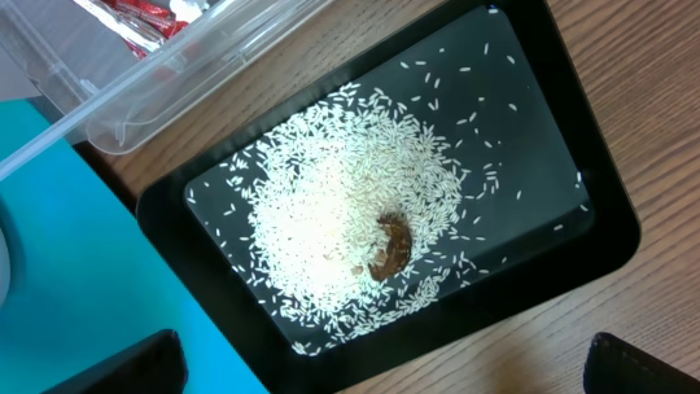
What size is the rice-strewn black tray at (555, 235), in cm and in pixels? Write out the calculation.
True size ≈ 27.2 cm
Edge pixels: (219, 326), (586, 101)
Size in pixels = √((586 - 219)² + (326 - 101)²) = 430 px
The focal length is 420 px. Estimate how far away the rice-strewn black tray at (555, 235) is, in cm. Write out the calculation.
Depth = focal length · true size / size in pixels = 420 · 27.2 / 430 = 26.6 cm
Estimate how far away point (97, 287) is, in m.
0.325
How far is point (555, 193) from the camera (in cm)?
28.4
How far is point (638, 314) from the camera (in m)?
0.315
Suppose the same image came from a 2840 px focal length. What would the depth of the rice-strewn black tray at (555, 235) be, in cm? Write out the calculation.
Depth = focal length · true size / size in pixels = 2840 · 27.2 / 430 = 179.6 cm
